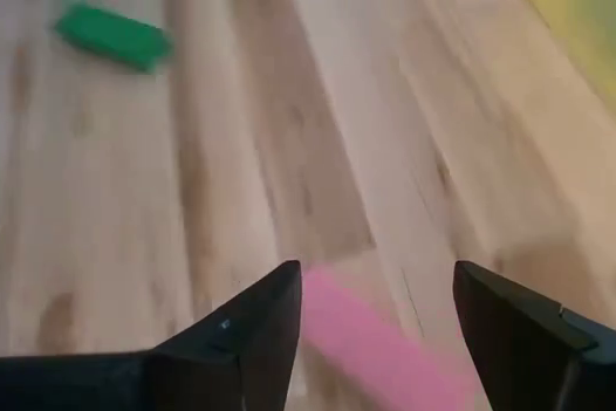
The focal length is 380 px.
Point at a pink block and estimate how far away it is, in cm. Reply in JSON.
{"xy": [422, 392], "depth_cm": 14.2}
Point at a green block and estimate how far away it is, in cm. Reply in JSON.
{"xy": [97, 29], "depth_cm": 21.7}
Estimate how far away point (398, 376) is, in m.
0.145
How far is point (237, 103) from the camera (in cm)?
20.3
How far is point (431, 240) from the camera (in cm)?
16.3
